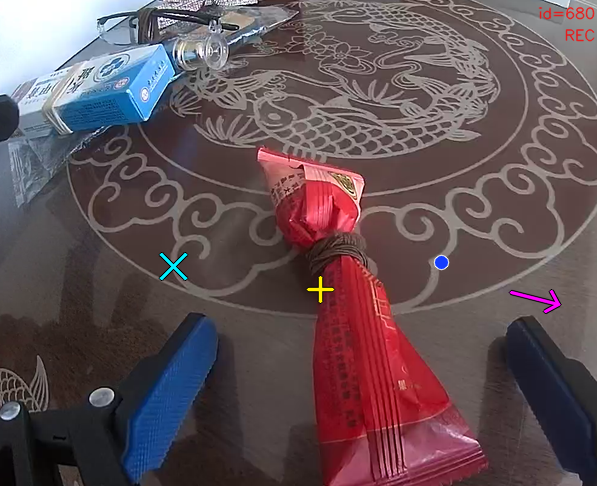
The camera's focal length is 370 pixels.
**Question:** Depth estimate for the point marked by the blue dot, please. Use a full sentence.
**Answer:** Along the camera's viewing axis, the point marked by the blue dot is 0.130 meters out.

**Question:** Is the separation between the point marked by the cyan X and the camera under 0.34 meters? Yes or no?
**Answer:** yes

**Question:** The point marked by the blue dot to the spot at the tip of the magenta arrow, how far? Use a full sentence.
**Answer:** Taking depth into account, the point marked by the blue dot and the spot at the tip of the magenta arrow are 0.049 meters apart.

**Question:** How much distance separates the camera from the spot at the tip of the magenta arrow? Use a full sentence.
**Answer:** The spot at the tip of the magenta arrow appears at a camera distance of 0.112 meters.

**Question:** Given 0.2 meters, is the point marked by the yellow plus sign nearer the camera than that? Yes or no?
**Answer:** yes

